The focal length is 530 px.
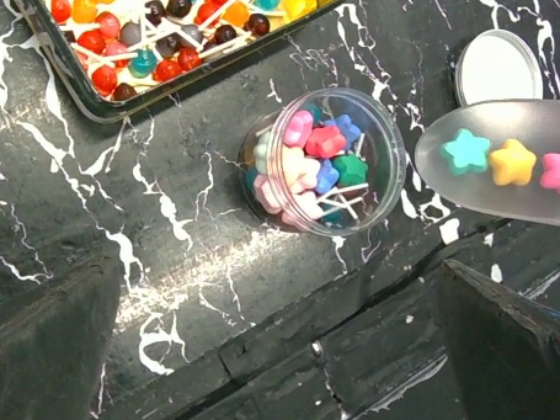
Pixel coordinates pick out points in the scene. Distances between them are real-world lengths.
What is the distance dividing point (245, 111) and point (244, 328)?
13.6cm

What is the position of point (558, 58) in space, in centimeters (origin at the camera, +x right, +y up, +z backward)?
(24.1, 13.1, -45.4)

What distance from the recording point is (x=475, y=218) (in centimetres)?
42.4

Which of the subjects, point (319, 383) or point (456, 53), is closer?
point (319, 383)

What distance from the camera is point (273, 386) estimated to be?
1.144 ft

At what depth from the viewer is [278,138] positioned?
27.7 cm

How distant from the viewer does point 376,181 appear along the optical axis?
32.8 centimetres

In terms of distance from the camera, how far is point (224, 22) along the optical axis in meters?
0.320

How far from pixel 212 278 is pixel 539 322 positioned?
0.248 m

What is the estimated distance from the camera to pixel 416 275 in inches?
15.74

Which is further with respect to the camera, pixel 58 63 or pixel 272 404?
pixel 272 404

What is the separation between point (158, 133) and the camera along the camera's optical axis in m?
0.313

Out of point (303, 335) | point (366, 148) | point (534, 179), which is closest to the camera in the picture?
point (534, 179)

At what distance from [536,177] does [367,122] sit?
11.3 cm

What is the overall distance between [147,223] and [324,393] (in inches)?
6.57

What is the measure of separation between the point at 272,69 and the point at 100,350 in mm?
246

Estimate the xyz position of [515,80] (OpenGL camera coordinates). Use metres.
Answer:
(0.190, 0.105, -0.426)

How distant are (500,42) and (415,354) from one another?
0.254 metres

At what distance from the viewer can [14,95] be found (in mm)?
282

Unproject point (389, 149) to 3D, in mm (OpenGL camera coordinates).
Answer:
(65, 36, -316)

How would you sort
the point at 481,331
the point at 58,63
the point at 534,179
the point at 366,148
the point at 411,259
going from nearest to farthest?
the point at 481,331, the point at 534,179, the point at 58,63, the point at 366,148, the point at 411,259

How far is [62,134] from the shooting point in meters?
0.291

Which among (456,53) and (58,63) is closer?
(58,63)
